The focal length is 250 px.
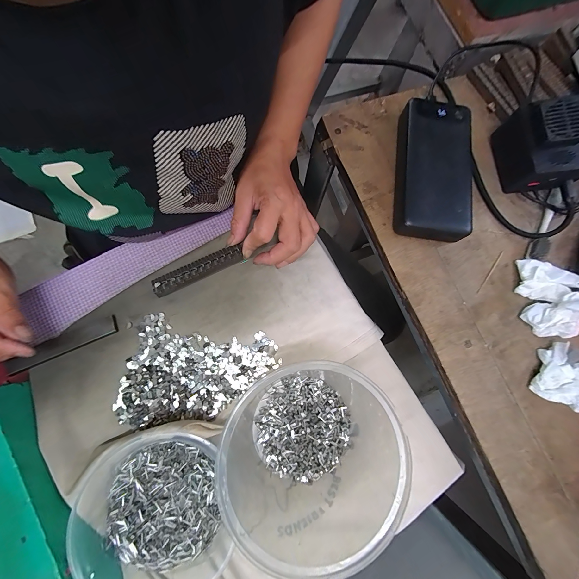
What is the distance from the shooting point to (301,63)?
0.864ft

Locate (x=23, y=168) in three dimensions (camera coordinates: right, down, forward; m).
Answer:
(-0.196, -0.089, 0.187)

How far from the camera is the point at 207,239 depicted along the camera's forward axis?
0.29 m

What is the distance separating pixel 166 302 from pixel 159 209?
0.09m

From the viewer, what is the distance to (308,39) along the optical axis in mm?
259

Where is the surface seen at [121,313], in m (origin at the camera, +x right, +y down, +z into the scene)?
(-0.171, 0.024, 0.257)

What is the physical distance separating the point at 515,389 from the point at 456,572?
315 millimetres

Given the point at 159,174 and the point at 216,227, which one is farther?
the point at 216,227

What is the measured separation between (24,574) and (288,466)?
200mm

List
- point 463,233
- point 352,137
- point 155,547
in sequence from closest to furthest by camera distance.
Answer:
point 155,547 → point 463,233 → point 352,137

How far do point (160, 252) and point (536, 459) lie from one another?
422mm

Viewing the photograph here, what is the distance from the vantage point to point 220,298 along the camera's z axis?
27.0 centimetres

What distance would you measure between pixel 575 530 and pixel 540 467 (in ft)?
0.19

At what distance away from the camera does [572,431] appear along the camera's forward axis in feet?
0.80

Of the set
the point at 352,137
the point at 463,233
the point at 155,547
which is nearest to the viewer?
the point at 155,547

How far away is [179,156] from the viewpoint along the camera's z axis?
20.2cm

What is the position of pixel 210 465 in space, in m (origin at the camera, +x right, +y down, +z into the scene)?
(-0.068, 0.152, 0.218)

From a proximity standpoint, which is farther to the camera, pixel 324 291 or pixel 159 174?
pixel 324 291

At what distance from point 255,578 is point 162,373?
0.681 feet

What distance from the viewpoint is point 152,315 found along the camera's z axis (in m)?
0.26

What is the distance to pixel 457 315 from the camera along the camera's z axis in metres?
0.26

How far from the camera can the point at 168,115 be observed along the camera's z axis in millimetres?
175

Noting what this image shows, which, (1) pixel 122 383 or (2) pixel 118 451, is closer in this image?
(2) pixel 118 451
